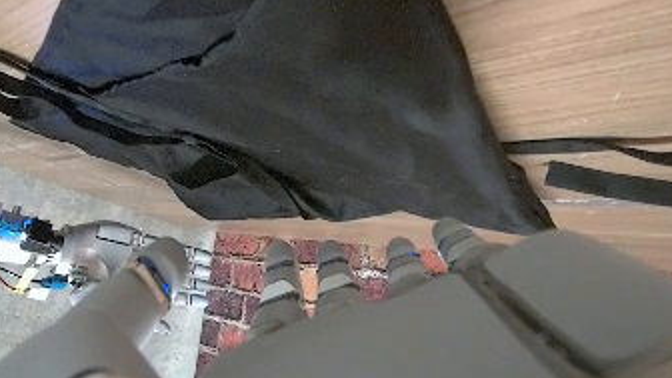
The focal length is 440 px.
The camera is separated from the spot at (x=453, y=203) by 393 mm.
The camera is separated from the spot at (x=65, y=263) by 505 mm.
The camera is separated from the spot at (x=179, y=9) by 234 mm.
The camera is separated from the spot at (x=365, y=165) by 376 mm.
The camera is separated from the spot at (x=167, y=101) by 345 mm.
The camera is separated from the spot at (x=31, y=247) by 465 mm.
